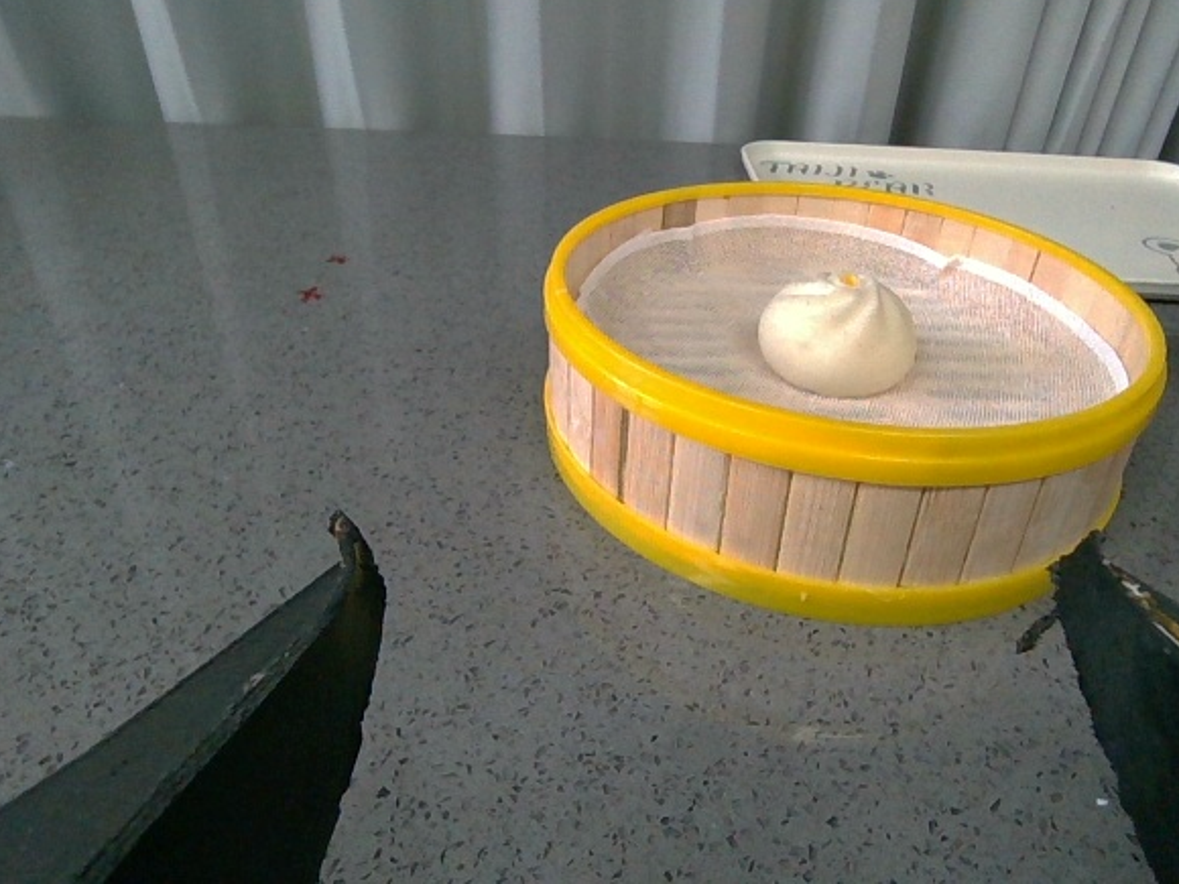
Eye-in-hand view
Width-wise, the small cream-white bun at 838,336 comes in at 5.6 cm.
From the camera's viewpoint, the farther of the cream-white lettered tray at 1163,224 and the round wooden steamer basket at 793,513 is the cream-white lettered tray.
